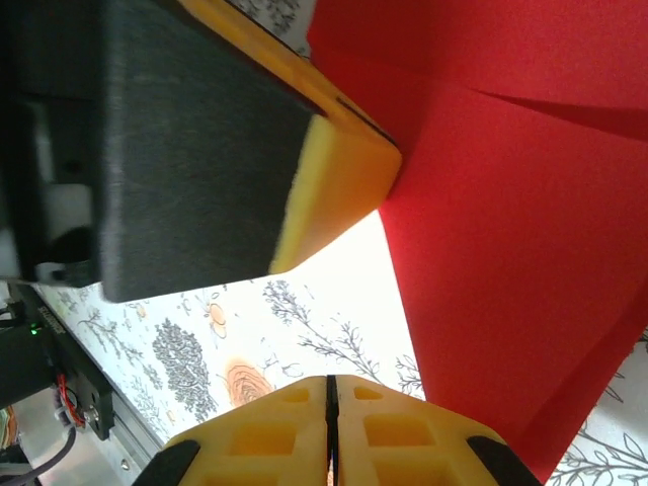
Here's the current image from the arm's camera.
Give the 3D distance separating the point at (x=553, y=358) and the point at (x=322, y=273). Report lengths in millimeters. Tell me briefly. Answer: Best guess: 69 mm.
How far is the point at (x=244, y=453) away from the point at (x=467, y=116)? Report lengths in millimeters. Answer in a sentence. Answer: I get 81 mm.
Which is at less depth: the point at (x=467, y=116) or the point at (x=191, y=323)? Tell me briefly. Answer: Closer: the point at (x=467, y=116)
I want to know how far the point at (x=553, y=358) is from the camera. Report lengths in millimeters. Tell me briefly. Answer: Roughly 90 mm from the viewpoint.
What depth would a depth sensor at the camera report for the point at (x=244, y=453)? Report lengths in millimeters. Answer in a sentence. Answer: I'd estimate 66 mm.
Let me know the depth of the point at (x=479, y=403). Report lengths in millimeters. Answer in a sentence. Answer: The depth is 105 mm.
